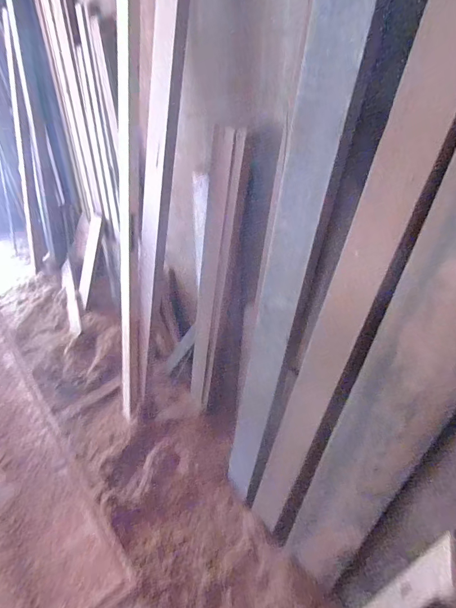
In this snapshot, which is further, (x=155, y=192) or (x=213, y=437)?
(x=213, y=437)

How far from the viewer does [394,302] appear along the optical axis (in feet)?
2.037

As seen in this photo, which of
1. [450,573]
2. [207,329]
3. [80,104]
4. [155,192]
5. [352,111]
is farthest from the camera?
[80,104]

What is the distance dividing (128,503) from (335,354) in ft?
3.201

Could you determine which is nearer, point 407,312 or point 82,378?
point 407,312

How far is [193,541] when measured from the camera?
1.184 meters

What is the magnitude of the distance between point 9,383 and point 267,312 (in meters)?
0.664

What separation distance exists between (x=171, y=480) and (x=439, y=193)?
1.250 m

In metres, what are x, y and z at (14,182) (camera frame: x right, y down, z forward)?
(-1.314, -0.752, 2.169)

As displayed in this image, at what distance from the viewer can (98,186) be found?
1664 mm

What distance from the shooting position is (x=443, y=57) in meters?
0.463

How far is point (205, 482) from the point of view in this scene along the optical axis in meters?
1.288

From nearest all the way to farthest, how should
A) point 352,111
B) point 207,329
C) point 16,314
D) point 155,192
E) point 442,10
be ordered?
point 442,10
point 352,111
point 155,192
point 207,329
point 16,314

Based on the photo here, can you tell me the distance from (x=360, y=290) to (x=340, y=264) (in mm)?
62

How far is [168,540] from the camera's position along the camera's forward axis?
1194 mm

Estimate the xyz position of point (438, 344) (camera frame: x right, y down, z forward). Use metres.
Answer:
(0.351, 0.067, 0.586)

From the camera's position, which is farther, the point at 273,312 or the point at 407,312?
the point at 273,312

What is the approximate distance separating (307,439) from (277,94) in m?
0.879

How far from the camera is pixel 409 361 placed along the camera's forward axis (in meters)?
0.635

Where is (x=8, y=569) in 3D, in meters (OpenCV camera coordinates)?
(-0.357, 0.432, 0.572)

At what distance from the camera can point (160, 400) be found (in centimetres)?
157.4

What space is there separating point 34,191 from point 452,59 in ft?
6.359

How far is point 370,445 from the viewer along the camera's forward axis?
2.490 feet
